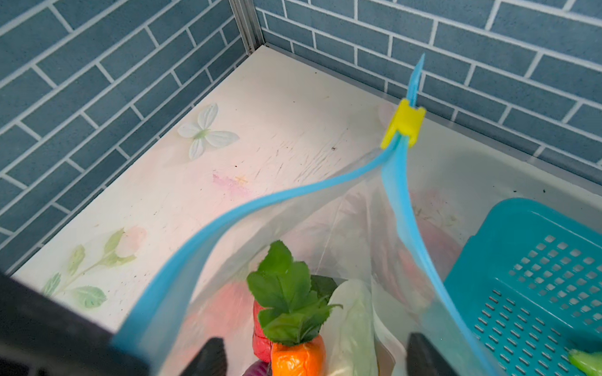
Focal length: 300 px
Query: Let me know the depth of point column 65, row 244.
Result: ~45.9 centimetres
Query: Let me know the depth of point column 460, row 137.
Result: ~43.7 centimetres
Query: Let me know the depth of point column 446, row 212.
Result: ~38.8 centimetres
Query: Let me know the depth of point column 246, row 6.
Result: ~58.7 centimetres
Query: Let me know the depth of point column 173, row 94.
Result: ~57.7 centimetres
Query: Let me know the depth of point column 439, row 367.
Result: ~7.6 centimetres
